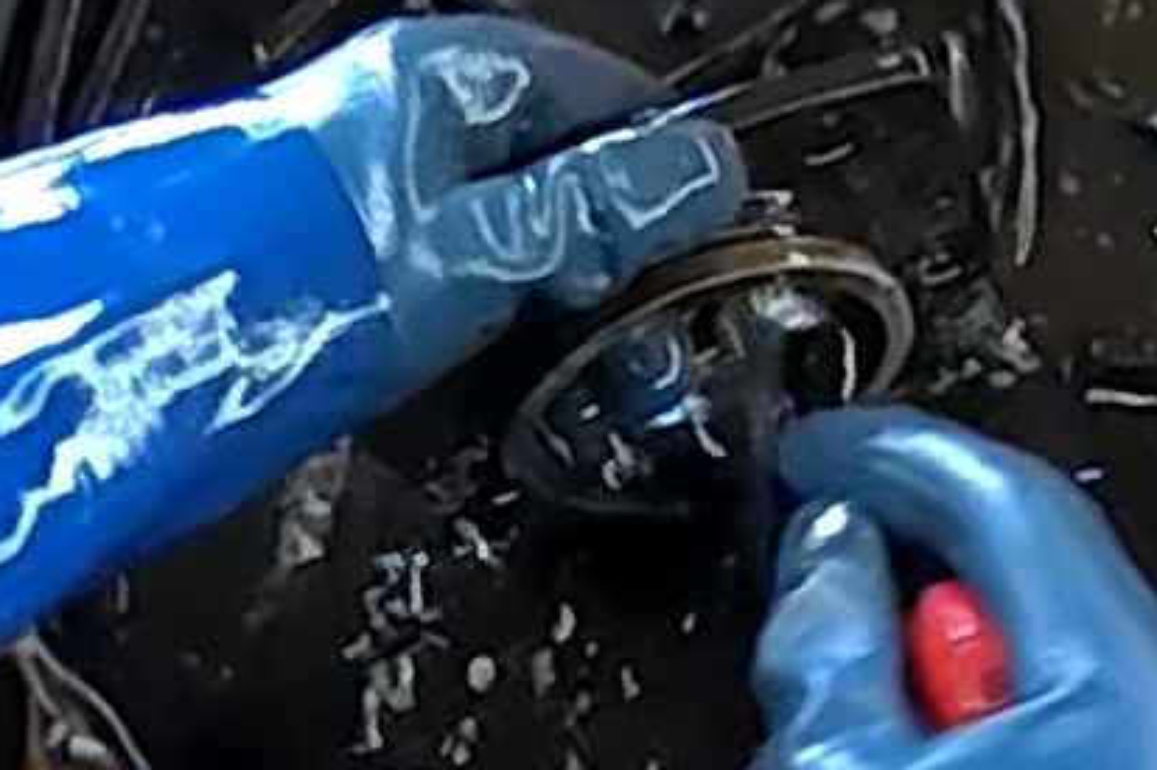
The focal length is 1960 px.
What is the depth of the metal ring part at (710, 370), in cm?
46.8
